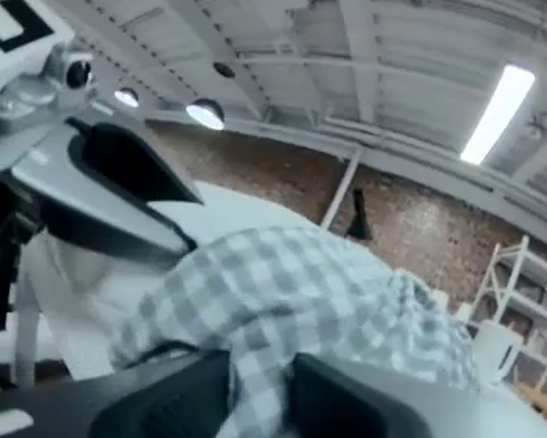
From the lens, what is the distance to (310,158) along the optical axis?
354.8cm

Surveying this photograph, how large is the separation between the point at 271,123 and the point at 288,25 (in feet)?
7.518

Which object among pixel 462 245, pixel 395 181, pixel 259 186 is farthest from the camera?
pixel 259 186

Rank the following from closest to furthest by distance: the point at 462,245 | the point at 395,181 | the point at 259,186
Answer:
the point at 462,245, the point at 395,181, the point at 259,186

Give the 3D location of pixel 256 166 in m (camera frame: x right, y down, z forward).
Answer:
(-0.282, -0.893, 3.913)

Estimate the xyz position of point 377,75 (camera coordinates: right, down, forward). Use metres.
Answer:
(1.136, -1.588, 2.277)

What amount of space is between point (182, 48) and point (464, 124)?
4.101m

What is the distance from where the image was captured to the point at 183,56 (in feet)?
11.340

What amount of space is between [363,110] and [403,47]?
0.873 metres

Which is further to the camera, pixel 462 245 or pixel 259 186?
pixel 259 186

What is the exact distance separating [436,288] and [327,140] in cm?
247.5

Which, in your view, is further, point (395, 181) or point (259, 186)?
point (259, 186)

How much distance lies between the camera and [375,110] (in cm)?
271.5

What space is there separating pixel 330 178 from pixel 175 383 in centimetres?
344.0

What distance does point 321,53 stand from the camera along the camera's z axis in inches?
93.27

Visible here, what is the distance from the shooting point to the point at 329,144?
340.9 centimetres

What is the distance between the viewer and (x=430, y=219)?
2676 millimetres

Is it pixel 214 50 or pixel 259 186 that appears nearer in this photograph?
pixel 214 50

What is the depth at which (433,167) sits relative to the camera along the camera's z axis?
9.116ft

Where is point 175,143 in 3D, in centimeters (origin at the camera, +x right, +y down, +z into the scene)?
(-220.3, -176.7, 501.0)

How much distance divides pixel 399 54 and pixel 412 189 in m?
1.642

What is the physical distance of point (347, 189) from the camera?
319.2 centimetres

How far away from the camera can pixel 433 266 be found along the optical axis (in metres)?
2.513
